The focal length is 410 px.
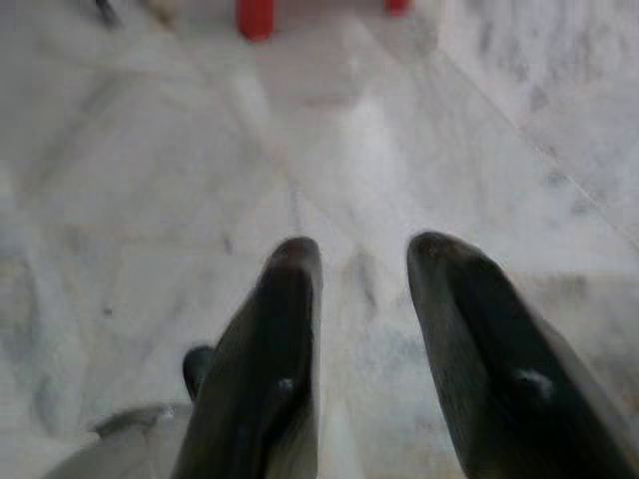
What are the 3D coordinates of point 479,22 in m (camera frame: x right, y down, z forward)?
(0.351, -0.464, 0.867)

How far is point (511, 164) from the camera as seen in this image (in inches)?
31.20

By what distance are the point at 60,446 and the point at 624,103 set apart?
48.45 inches

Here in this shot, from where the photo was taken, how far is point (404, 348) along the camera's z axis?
0.689 metres

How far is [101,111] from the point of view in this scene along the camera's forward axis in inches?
33.02

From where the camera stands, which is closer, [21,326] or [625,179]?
[21,326]

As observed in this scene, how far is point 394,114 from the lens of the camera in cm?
81.1

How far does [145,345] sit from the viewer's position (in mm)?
663

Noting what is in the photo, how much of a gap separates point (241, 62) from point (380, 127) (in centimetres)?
32.8

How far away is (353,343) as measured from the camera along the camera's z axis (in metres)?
0.685

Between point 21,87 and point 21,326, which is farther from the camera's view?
point 21,87

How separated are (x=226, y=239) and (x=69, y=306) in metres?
0.278

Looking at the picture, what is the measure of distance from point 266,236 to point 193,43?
469 millimetres

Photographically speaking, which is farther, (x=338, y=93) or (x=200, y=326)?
(x=338, y=93)

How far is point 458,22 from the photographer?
865 mm

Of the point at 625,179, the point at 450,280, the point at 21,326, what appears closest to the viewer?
the point at 450,280

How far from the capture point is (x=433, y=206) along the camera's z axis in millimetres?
757

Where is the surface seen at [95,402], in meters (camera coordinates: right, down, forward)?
(-0.355, 0.265, 0.642)

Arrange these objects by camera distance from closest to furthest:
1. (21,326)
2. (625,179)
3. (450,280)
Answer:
(450,280)
(21,326)
(625,179)

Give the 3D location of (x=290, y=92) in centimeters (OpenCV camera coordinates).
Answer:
(-5.7, -29.7, 82.9)

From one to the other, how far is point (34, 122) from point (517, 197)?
991mm

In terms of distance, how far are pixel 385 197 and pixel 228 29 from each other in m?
0.503

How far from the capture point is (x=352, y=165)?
0.774 m
